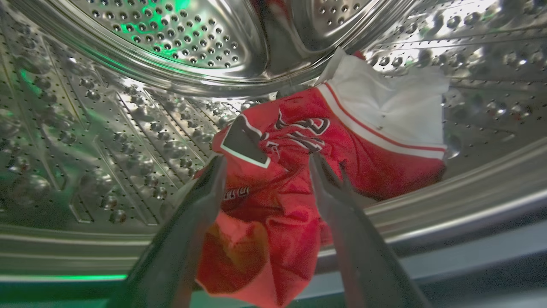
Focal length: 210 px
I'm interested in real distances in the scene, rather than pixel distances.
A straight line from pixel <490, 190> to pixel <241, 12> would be 33.2 cm long.
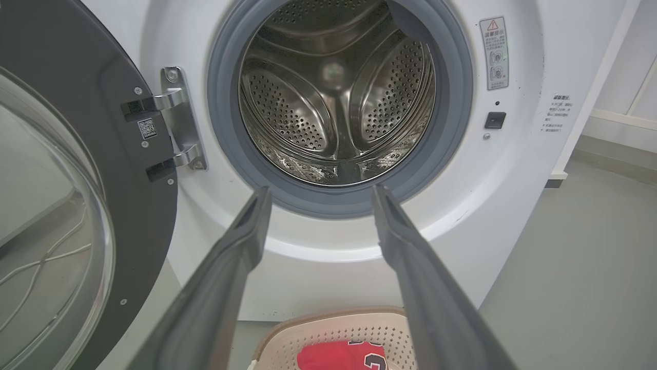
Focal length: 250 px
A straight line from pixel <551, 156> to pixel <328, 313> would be 41.8 cm long.
